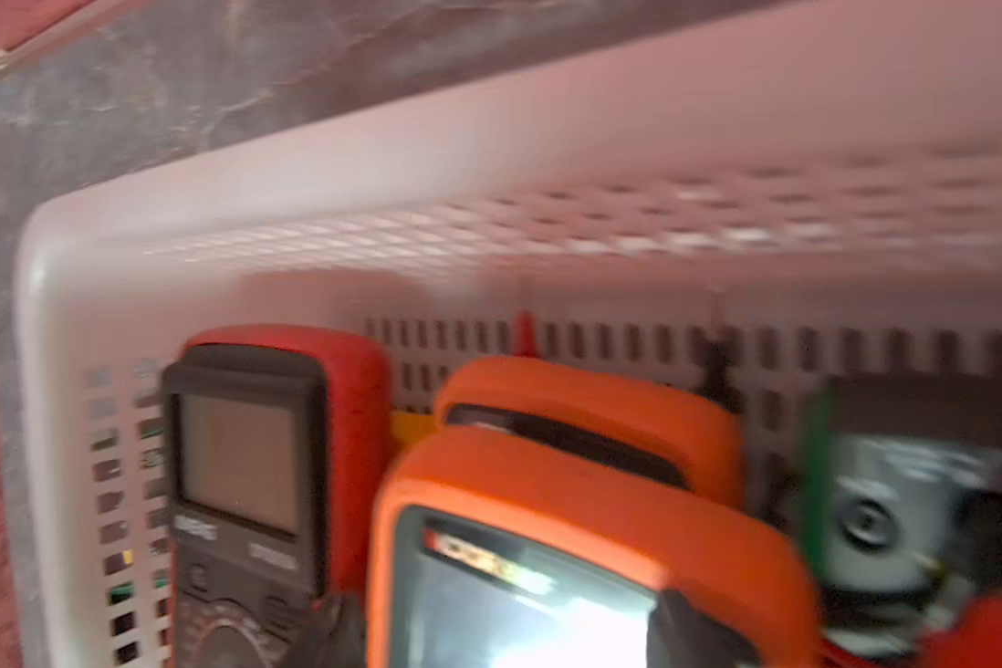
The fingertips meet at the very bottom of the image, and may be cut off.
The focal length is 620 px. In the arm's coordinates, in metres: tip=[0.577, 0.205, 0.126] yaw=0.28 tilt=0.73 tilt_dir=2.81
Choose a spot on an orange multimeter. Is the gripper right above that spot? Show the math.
Orange multimeter: pixel (578, 494)
Where the gripper would land: (553, 585)
Error right in the image ≈ 0.000 m
Error up in the image ≈ 0.012 m
Image right, in the arm's axes = (cos(yaw), sin(yaw)) = (cos(0.28), sin(0.28)) = (0.961, 0.276)
Image up, in the arm's axes = (-sin(yaw), cos(yaw)) = (-0.276, 0.961)
Move = error right · image right + error up · image up = 0.000 · (0.961, 0.276) + 0.012 · (-0.276, 0.961) = (-0.003, 0.012) m
Goal = tip + move = (0.577, 0.205) + (-0.003, 0.012) = (0.574, 0.217) m
Length of the move = √((-0.003)² + 0.012²) = 0.012 m
Lined up (within 0.02 m)? 0.012 < 0.02, so yes
